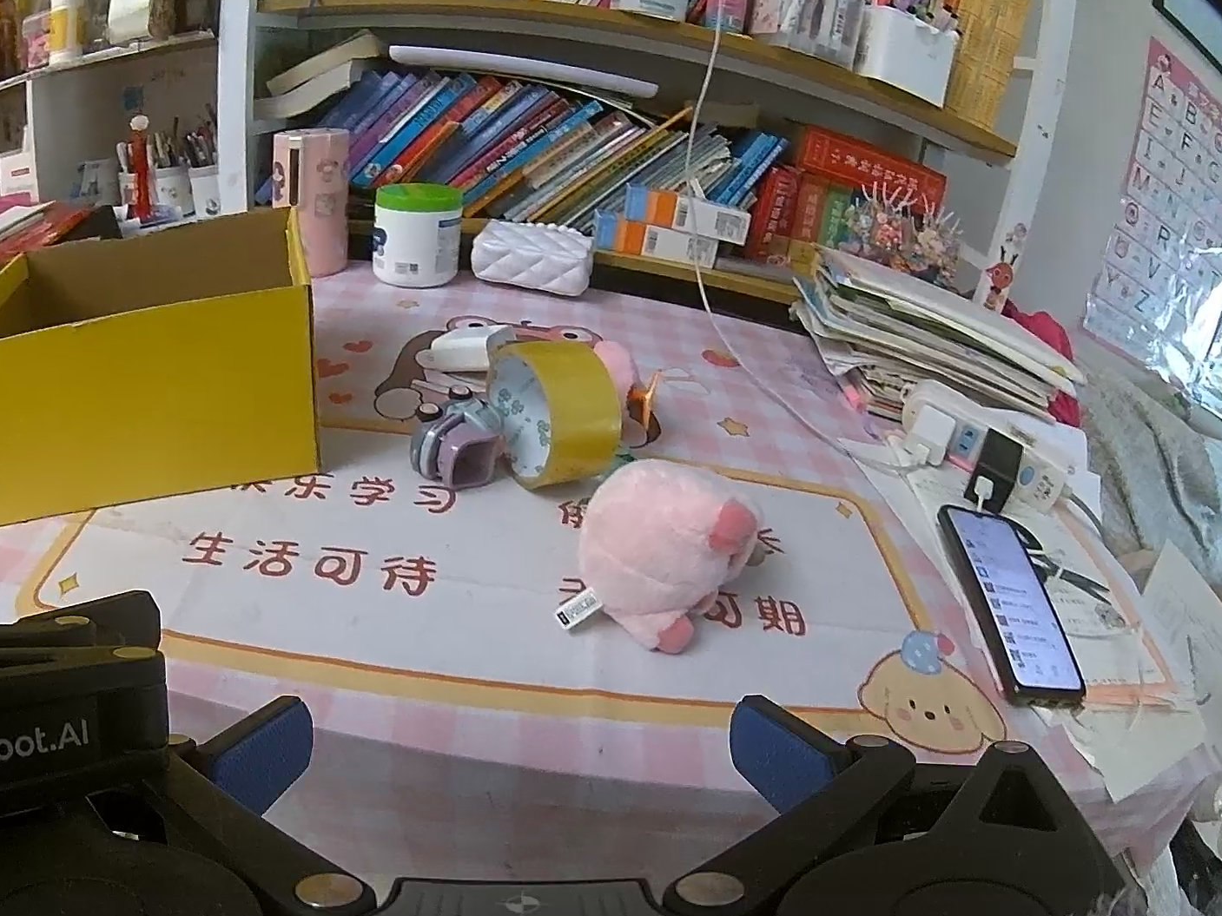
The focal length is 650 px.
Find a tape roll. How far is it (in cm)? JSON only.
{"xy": [552, 395], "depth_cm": 33.8}
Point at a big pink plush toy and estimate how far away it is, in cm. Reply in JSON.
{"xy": [669, 532], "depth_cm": 26.9}
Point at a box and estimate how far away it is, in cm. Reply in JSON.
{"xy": [142, 368], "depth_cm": 28.1}
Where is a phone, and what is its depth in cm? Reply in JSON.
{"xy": [1016, 615], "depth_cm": 32.0}
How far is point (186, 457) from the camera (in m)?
0.328
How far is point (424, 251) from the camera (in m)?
0.603
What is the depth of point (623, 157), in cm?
66.4
